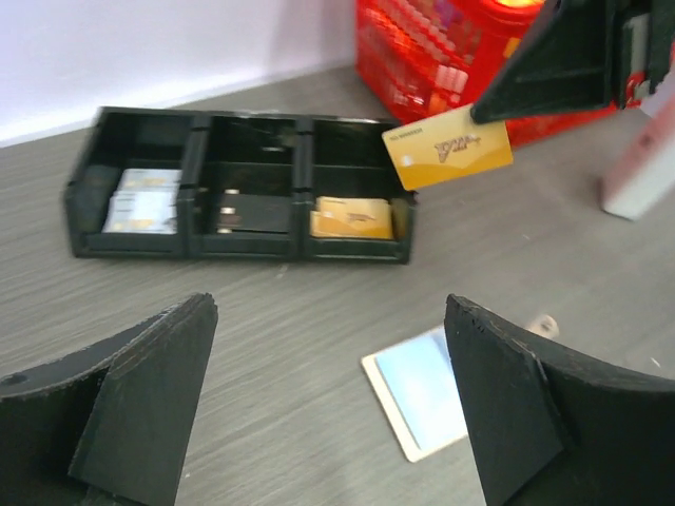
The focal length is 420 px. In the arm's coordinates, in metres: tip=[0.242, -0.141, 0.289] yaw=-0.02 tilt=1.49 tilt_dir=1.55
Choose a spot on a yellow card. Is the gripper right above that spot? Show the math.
Yellow card: pixel (441, 148)
Going straight down, the gripper lands at: (312, 449)
Error right in the image ≈ 0.085 m
Error up in the image ≈ 0.168 m
Image right, in the arm's axes = (cos(yaw), sin(yaw)) = (cos(-0.02), sin(-0.02)) = (1.000, -0.020)
Image up, in the arm's axes = (-sin(yaw), cos(yaw)) = (0.020, 1.000)
Move = error right × image right + error up × image up = 0.085 × (1.000, -0.020) + 0.168 × (0.020, 1.000) = (0.088, 0.166) m
New position = tip + move = (0.242, -0.141) + (0.088, 0.166) = (0.330, 0.025) m
Length of the move = √(0.088² + 0.166²) = 0.188 m
Lined up (within 0.02 m)? 0.188 ≥ 0.02, so no
